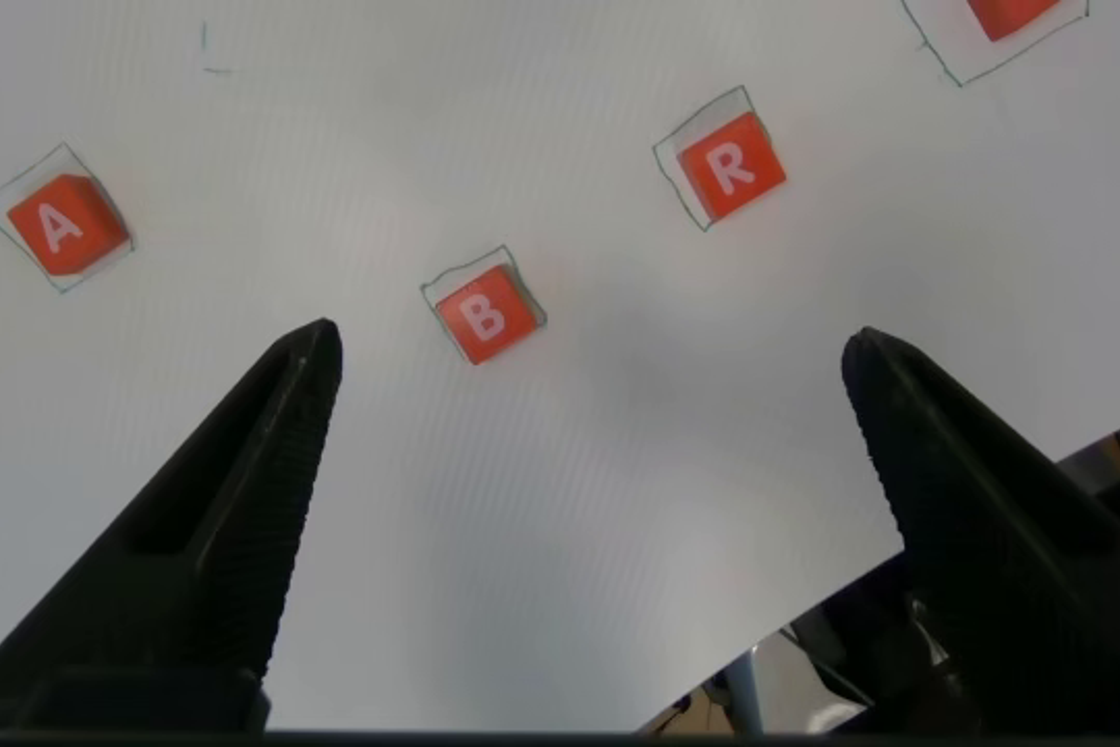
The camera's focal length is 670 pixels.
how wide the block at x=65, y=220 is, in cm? approximately 3.5 cm
